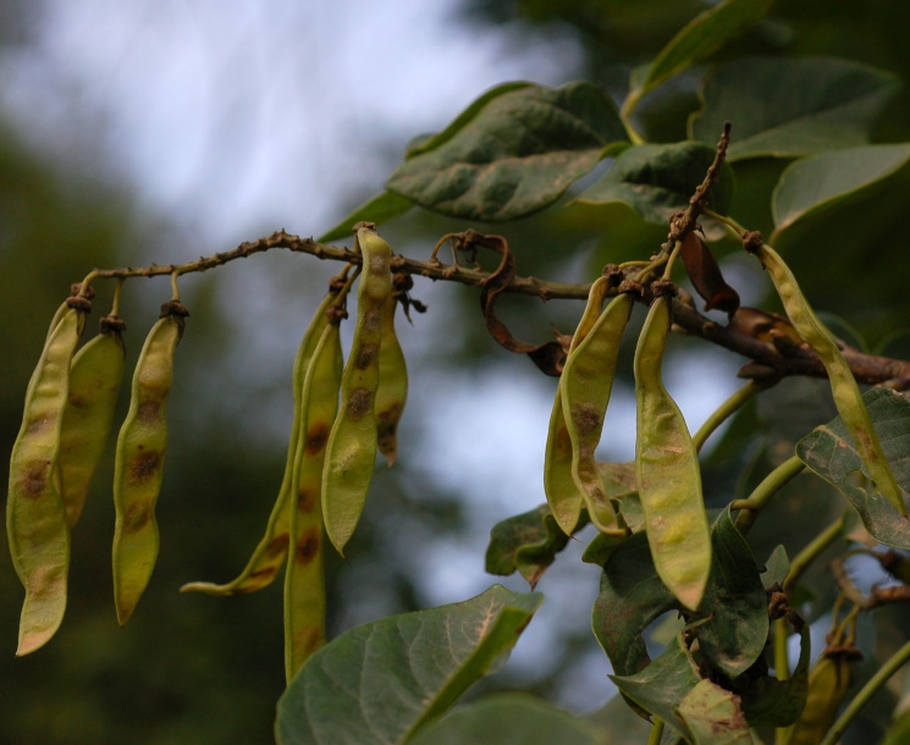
the leaf stem seen at (x=765, y=492) grasp width: 0.3 cm.
approx. length of the hanging pod seen at (x=40, y=489): 8.0 cm.
the green leaf seen at (x=512, y=152) width: 3.4 cm.
the yellow-green pod seen at (x=309, y=508) size along longest axis: 8.1 cm.
nearest pick (the hanging pod seen at (x=40, y=489), the green leaf seen at (x=512, y=152)): The hanging pod.
